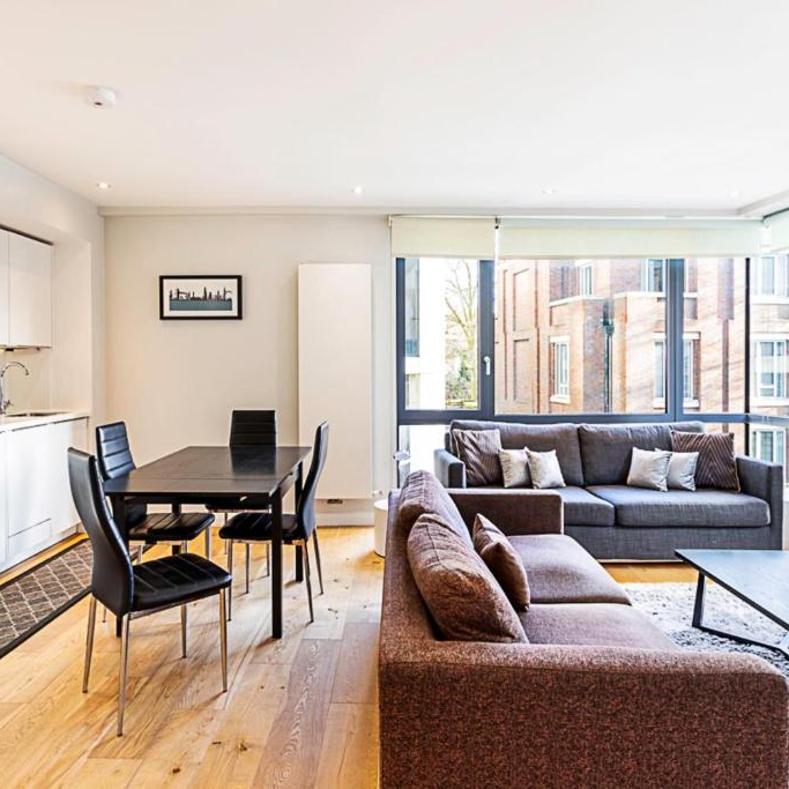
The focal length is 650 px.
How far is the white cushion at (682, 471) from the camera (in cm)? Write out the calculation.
Edge pixels: (683, 452), (683, 490)
Actual span ≈ 26.8 cm
Apparent span = 490 - 452 = 38 px
Depth = focal length · actual span / apparent span = 650 · 26.8 / 38 = 458.4 cm
